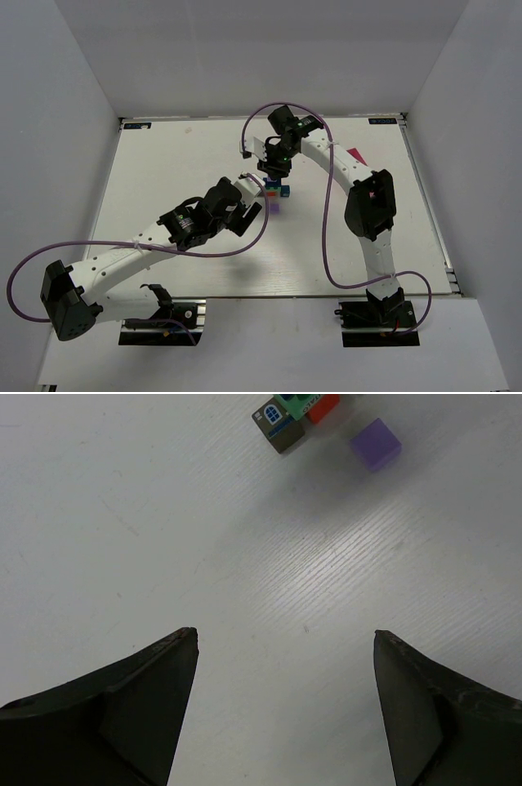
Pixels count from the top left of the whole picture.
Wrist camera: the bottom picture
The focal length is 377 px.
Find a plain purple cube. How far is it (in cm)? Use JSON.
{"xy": [376, 443], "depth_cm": 29.7}
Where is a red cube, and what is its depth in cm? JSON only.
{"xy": [323, 406], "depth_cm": 30.8}
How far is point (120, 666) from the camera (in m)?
0.101
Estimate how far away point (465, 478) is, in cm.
29.4
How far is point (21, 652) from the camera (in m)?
0.398
